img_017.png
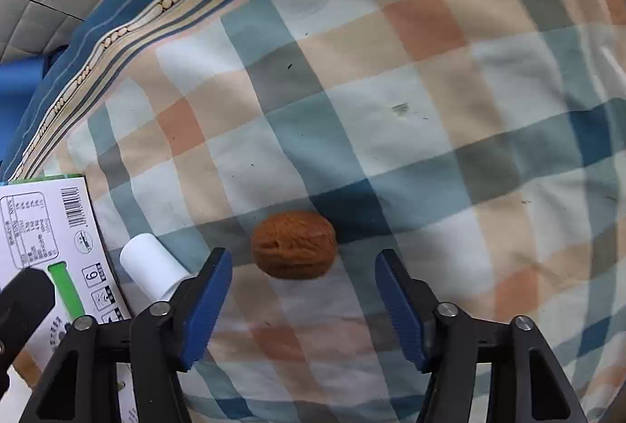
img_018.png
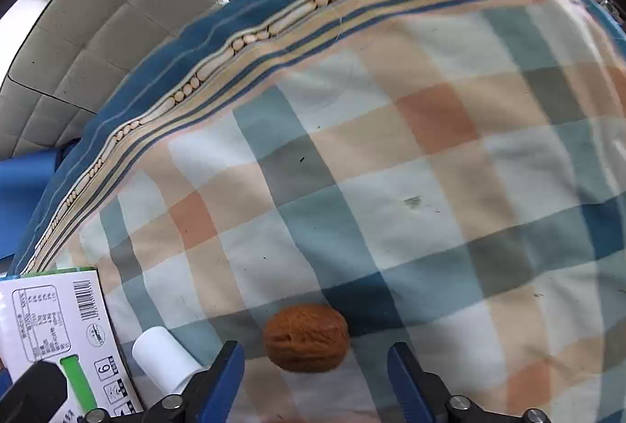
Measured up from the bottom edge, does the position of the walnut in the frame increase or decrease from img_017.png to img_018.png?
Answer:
Decrease.
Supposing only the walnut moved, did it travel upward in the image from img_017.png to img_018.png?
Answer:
No.
